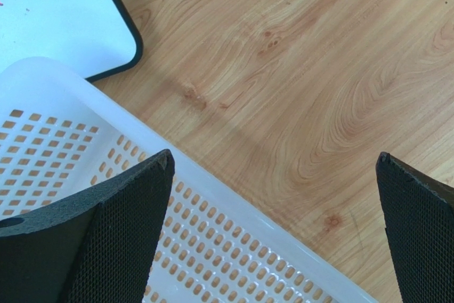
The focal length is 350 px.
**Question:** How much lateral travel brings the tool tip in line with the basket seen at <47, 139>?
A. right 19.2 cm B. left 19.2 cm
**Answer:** B.

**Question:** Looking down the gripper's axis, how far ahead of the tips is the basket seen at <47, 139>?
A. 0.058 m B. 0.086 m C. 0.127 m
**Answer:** B.

